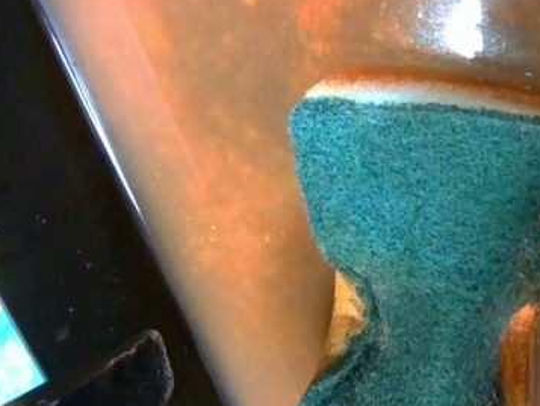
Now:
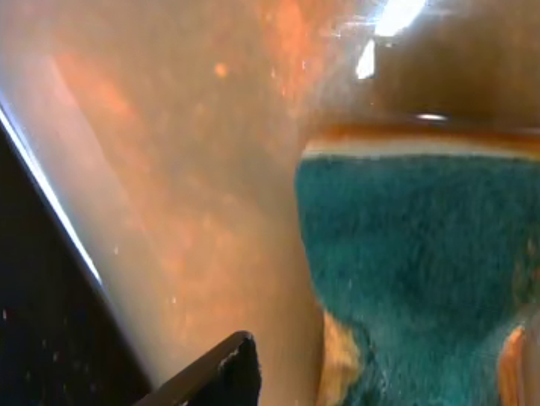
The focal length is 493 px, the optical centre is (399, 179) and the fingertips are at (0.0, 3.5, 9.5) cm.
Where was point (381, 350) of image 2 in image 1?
[384, 307]
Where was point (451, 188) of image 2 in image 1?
[455, 144]
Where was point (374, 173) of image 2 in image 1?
[373, 120]
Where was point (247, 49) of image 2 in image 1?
out of view
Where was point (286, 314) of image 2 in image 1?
[308, 254]
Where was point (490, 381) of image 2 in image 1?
[490, 356]
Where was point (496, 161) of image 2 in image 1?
[511, 119]
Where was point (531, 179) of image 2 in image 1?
out of view
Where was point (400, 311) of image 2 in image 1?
[397, 270]
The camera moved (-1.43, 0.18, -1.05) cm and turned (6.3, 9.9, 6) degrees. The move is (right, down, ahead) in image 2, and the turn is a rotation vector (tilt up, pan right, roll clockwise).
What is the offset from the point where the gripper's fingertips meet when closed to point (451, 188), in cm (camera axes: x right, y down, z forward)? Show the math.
In image 1: (455, 144)
Lens distortion: small
With the camera's turn undone = (455, 144) rotated by (-6.3, -9.9, -6) degrees = (368, 197)
Parallax in x = 368 - 451 = -83 px
Pixels from centre = 368 - 399 = -31 px
Depth = (focal length · move right - pixels from centre · move ahead) / parallax = (493 · (-1.43) - (-31) · (-1.05)) / (-83) = (-704.99 - 32.55) / (-83) = -737.54 / (-83) = 8.9 cm
Right of the camera = (x - centre x) · depth / focal length = (451 - 399) · 8.9 / 493 = 0.9 cm
Down from the camera = (y - centre y) · depth / focal length = (188 - 179) · 8.9 / 493 = 0.2 cm
From the fingertips = (right, down, depth) - fingertips = (0.9, 0.2, 8.9) - (0.0, 3.5, 9.5) = (0.9, -3.3, -0.6) cm
Between the fingers? no
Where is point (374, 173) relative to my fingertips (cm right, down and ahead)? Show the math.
In image 1: (373, 120)
Lens distortion: small
With the camera's turn undone = (373, 120) rotated by (-6.3, -9.9, -6) degrees = (283, 181)
Parallax in x = 283 - 374 = -91 px
Pixels from centre = 283 - 399 = -116 px
Depth = (focal length · move right - pixels from centre · move ahead) / parallax = (493 · (-1.43) - (-116) · (-1.05)) / (-91) = (-704.99 - 121.8) / (-91) = -826.79 / (-91) = 9.1 cm
Right of the camera = (x - centre x) · depth / focal length = (374 - 399) · 9.1 / 493 = -0.5 cm
Down from the camera = (y - centre y) · depth / focal length = (173 - 179) · 9.1 / 493 = -0.1 cm
From the fingertips = (right, down, depth) - fingertips = (-0.5, -0.1, 9.1) - (0.0, 3.5, 9.5) = (-0.5, -3.6, -0.4) cm
Between the fingers? no
